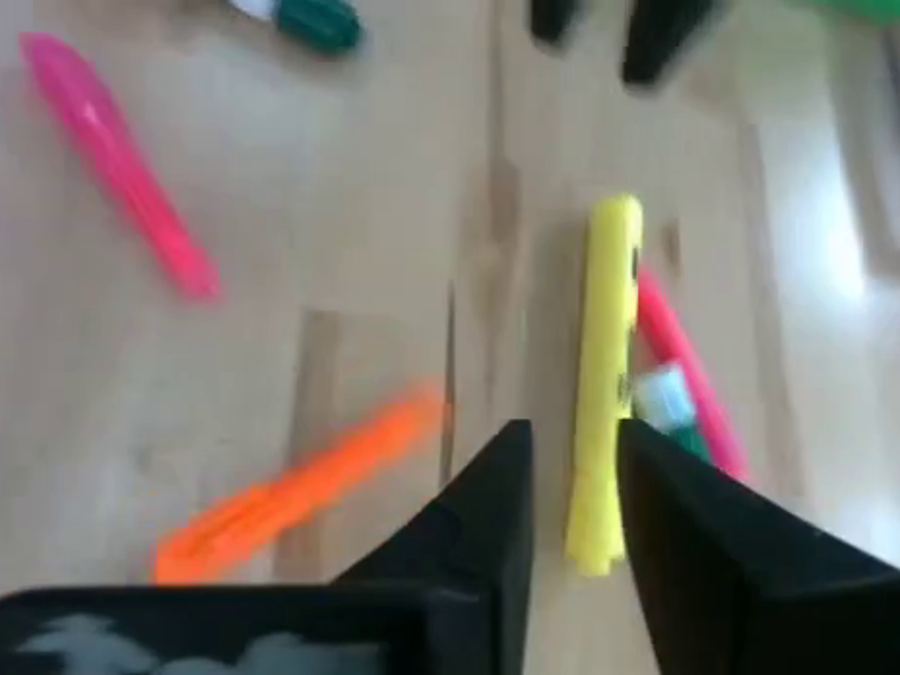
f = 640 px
If a robot sorting these two by position mixed up its rule and ordered them left-to-right instead of right-to-left, which comes first, the orange marker at (216, 542) or the pink marker at (74, 90)? Answer: The pink marker
Sorting the pink marker at (74, 90) and the orange marker at (216, 542) by pixel x in ascending order, which comes first, the pink marker at (74, 90) or the orange marker at (216, 542)? Answer: The pink marker
